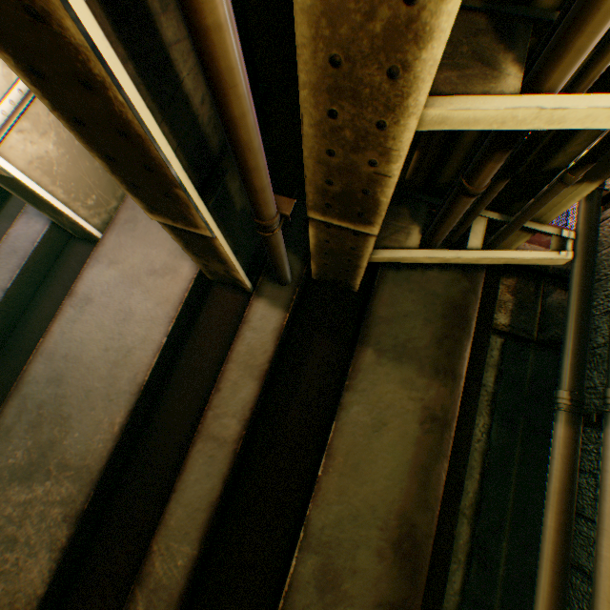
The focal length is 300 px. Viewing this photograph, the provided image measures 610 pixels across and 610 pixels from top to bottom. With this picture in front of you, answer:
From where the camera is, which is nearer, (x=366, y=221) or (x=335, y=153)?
(x=335, y=153)

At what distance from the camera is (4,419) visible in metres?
3.62

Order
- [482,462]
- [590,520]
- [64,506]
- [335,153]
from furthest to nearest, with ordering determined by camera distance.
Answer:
[482,462] > [64,506] > [590,520] > [335,153]

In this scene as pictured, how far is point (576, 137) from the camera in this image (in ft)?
8.96

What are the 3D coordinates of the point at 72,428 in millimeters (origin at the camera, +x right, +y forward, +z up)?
(-2706, 3557, -1439)

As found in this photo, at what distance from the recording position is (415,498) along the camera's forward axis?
10.5ft

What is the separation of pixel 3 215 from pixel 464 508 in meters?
8.02

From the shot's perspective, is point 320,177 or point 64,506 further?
point 64,506

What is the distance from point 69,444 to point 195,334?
6.04 ft

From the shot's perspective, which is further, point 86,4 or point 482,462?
point 482,462

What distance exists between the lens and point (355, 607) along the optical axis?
2.95 meters

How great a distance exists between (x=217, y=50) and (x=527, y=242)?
559 cm

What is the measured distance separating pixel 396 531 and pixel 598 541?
162 cm

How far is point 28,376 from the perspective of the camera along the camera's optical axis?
3.76 meters

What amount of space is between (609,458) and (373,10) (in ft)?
10.7

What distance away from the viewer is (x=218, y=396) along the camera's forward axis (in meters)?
3.57

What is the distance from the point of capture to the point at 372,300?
3.84m

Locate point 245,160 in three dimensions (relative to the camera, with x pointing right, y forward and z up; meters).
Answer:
(-0.37, 1.87, 0.89)

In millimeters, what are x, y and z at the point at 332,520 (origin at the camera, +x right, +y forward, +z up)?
(282, 3164, -2240)

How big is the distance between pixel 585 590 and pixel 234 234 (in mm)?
4571

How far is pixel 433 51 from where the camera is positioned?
1.30m

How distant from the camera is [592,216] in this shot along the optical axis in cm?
338

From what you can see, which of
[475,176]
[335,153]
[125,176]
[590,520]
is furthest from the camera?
[590,520]
